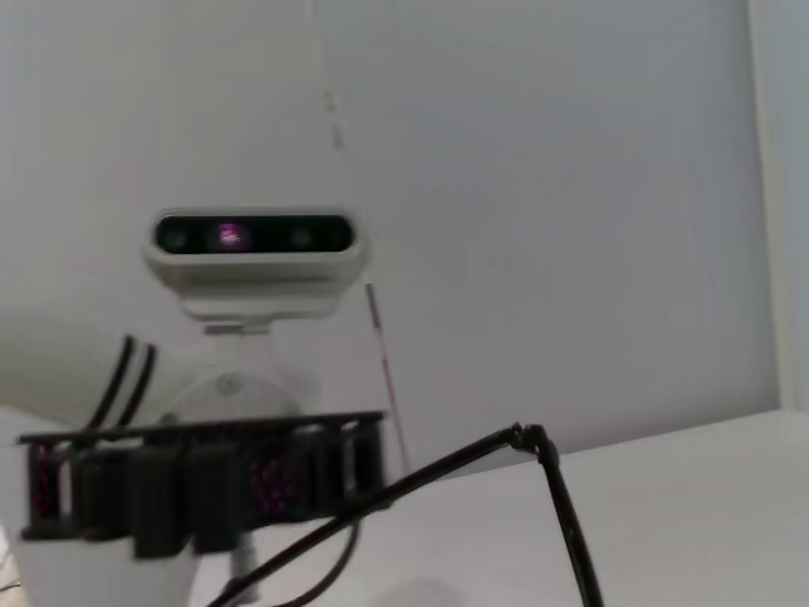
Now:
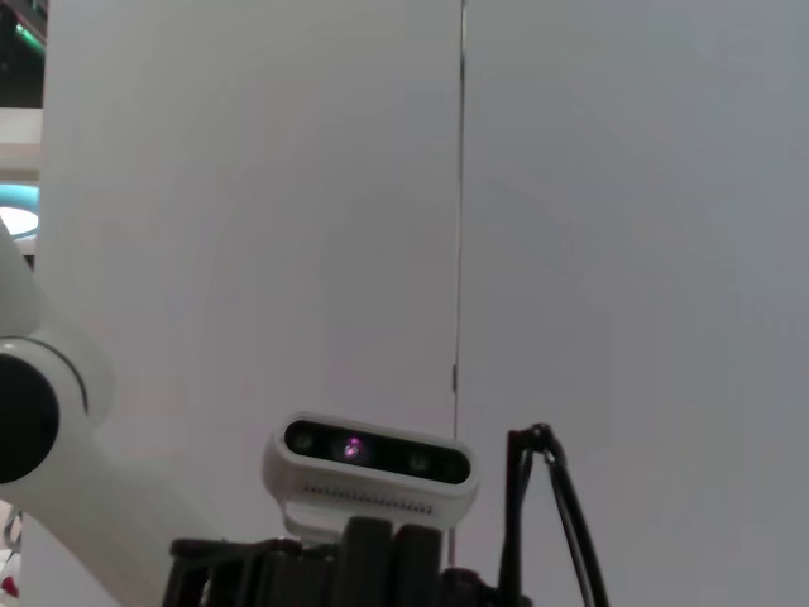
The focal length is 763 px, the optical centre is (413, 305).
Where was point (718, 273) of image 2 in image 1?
out of view
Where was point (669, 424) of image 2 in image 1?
[565, 142]
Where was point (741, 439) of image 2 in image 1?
[634, 141]
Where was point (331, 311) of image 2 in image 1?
[204, 102]
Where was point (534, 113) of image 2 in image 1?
out of view
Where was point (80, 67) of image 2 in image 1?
out of view
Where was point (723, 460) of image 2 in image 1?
[620, 166]
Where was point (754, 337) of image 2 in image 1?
[635, 34]
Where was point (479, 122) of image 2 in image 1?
out of view
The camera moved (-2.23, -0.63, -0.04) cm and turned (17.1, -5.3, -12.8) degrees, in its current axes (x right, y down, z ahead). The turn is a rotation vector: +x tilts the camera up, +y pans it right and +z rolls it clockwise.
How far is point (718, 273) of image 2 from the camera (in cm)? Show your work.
Same point in image 1: out of view, so can't triangulate
Depth by eye ~ 73.9 cm
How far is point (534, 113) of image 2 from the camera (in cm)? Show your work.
Same point in image 1: out of view, so can't triangulate
Depth by eye ~ 76.0 cm
